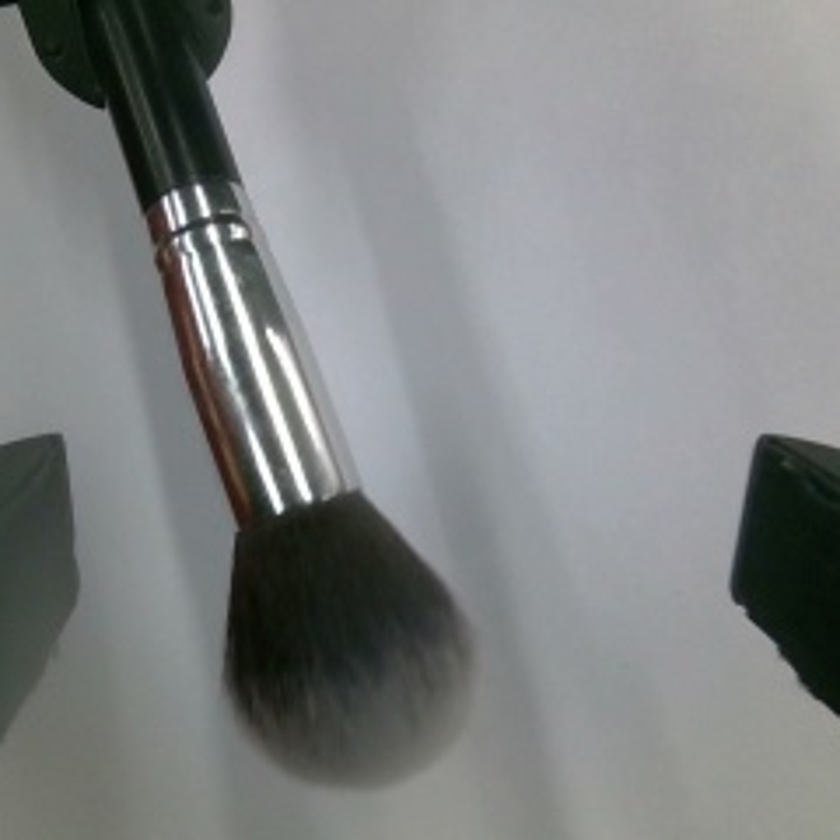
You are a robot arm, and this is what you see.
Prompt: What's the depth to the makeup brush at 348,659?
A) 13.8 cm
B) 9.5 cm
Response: B) 9.5 cm

